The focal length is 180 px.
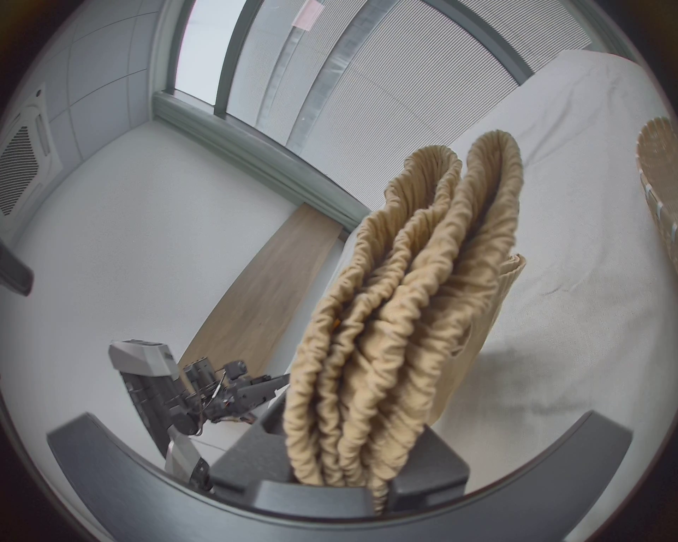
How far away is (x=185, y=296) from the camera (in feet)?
2.723

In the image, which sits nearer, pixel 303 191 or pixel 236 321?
pixel 236 321

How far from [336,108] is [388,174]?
0.561 metres

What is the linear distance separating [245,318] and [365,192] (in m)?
1.187

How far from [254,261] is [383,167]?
1.052m

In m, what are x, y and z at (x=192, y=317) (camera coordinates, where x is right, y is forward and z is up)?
(-0.784, 0.812, -0.250)

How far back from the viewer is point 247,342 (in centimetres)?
86.3

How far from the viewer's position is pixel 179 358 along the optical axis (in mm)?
693

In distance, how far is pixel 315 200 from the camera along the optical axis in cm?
136.5

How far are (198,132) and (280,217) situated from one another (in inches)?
43.27

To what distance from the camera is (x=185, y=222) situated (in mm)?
962

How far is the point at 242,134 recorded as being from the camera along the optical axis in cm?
108.1

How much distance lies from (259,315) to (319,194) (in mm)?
945

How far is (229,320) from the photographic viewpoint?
2.851 feet

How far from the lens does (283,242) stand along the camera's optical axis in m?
1.205

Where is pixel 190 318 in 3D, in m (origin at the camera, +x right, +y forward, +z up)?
(-0.792, 0.804, -0.255)

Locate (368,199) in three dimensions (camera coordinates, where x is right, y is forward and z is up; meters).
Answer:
(0.235, 1.360, 0.557)

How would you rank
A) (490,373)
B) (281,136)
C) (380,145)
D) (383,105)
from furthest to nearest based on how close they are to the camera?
(281,136)
(380,145)
(383,105)
(490,373)

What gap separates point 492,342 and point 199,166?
191.1 centimetres

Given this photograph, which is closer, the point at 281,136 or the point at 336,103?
the point at 336,103

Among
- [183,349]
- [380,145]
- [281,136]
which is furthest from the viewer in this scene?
[281,136]

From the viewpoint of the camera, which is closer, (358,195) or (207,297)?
(207,297)

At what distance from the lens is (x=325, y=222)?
56.59 inches
